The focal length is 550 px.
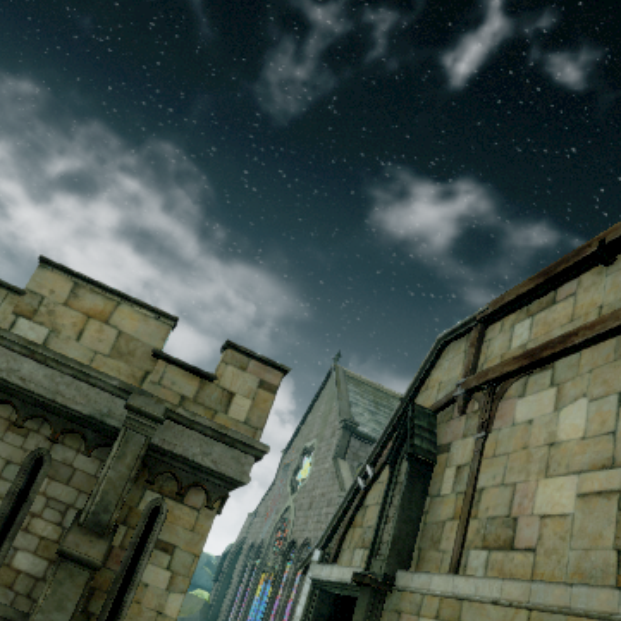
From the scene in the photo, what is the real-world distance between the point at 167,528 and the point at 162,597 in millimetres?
1030

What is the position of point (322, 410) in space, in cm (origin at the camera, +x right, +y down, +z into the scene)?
(62, 723, 3865)

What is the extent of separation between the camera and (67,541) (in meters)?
7.14

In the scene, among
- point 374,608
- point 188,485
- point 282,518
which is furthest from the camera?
point 282,518

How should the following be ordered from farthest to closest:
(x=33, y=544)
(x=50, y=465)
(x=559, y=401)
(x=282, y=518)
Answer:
(x=282, y=518) > (x=559, y=401) > (x=50, y=465) > (x=33, y=544)

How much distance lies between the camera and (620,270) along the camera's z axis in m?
9.93

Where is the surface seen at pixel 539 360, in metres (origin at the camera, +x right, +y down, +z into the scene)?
(3.87, 0.97, 10.31)

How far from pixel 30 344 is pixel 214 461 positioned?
139 inches

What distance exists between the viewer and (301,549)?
97.9ft

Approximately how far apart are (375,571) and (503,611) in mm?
3690

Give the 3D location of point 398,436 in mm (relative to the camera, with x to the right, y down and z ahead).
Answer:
(1912, 2951, 12782)

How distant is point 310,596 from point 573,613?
8.78 meters

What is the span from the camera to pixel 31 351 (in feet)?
27.0

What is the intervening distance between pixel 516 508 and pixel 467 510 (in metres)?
1.20

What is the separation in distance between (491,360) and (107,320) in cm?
781

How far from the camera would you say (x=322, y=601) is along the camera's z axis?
14.0m

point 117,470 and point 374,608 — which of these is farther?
point 374,608

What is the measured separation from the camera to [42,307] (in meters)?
8.73

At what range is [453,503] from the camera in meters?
10.7

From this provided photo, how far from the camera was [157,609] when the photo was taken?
7707 millimetres

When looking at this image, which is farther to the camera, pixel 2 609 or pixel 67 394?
pixel 67 394

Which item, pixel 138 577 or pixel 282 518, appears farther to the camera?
pixel 282 518

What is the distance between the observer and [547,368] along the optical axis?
10280 mm
